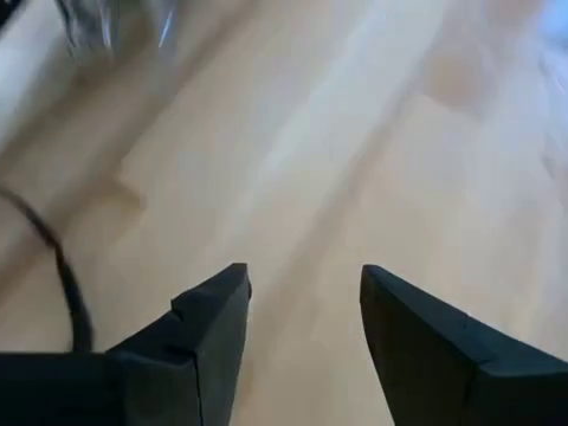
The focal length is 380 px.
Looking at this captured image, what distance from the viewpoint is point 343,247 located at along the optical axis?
0.617 feet

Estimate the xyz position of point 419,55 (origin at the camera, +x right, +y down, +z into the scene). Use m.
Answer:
(0.085, -0.099, 0.247)

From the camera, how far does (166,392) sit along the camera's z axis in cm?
4.5

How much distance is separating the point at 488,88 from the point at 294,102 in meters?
0.119

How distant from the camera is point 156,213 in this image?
188 mm

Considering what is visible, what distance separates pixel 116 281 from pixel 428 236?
15.2 centimetres

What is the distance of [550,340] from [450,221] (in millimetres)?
67

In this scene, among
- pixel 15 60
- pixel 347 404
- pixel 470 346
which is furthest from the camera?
pixel 15 60

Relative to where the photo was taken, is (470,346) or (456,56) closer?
(470,346)

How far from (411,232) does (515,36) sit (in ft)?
0.548

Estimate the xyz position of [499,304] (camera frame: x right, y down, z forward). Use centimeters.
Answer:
(9.9, 4.2, 18.2)

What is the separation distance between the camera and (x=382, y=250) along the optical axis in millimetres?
189

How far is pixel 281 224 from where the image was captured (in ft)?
0.626

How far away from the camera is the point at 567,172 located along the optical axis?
8.54 inches

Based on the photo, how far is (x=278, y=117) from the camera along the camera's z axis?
0.717ft

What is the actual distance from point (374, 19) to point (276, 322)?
20.7 cm

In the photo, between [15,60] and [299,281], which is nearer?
[299,281]

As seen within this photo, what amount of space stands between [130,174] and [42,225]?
50 millimetres

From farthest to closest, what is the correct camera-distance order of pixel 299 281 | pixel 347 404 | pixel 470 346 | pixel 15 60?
pixel 15 60, pixel 299 281, pixel 347 404, pixel 470 346

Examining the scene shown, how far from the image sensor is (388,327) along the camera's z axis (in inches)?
3.37

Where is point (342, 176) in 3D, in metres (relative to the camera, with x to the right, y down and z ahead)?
(0.030, -0.019, 0.205)

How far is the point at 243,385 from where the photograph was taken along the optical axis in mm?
158
